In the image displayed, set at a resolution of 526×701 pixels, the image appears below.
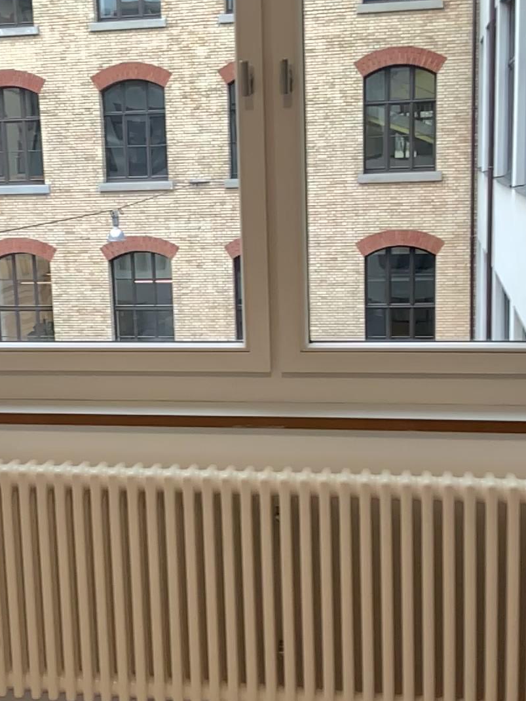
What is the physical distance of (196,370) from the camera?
2575 mm

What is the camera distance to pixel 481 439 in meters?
2.47

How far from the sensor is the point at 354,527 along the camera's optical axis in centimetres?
245

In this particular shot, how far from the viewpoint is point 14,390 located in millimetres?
2638

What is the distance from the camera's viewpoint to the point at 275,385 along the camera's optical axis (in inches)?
101

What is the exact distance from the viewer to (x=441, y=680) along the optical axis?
2456 mm

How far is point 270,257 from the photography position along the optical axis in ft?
8.21

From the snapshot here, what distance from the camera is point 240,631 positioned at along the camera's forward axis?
2.52 m

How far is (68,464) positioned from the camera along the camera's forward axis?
100 inches

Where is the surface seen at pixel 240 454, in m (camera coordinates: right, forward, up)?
(-0.05, 2.53, -0.25)

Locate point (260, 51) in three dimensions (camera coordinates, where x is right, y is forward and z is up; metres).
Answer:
(-0.01, 2.38, 0.69)

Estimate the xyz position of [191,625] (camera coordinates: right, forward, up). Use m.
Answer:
(-0.17, 2.53, -0.67)
